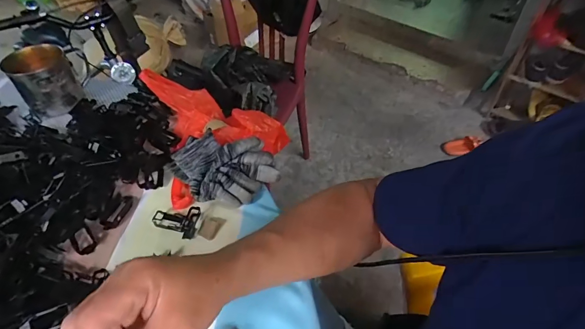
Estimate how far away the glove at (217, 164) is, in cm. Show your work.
Edge pixels: (169, 169), (279, 170)
Real size: about 14.5 cm
Size in pixels = sqrt((279 - 169)^2 + (170 - 169)^2) = 110 px
Focal length: about 350 px
Depth = focal length * real size / size in pixels = 350 * 14.5 / 110 = 46.1 cm
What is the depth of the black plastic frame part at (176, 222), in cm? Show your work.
Edge pixels: (151, 219), (199, 219)
Real size: about 5.9 cm
Size in pixels = 199 - 151 = 48 px
Depth = focal length * real size / size in pixels = 350 * 5.9 / 48 = 43.0 cm
